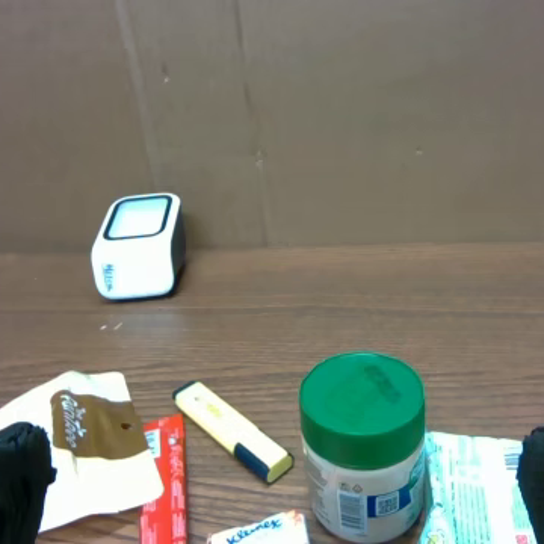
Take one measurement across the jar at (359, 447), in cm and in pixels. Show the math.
Physical span: about 5.8 cm
Edges: (304, 447), (422, 447)
Span in the image = 422 - 304 = 118 px
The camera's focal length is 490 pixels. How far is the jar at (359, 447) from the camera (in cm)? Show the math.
Depth = focal length * physical span / span in the image = 490 * 5.8 / 118 = 24.1 cm
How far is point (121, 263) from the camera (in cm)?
53.4
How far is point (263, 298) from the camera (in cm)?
52.7
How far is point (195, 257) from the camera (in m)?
0.651
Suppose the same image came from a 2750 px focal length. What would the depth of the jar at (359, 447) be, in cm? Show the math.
Depth = focal length * physical span / span in the image = 2750 * 5.8 / 118 = 135.2 cm
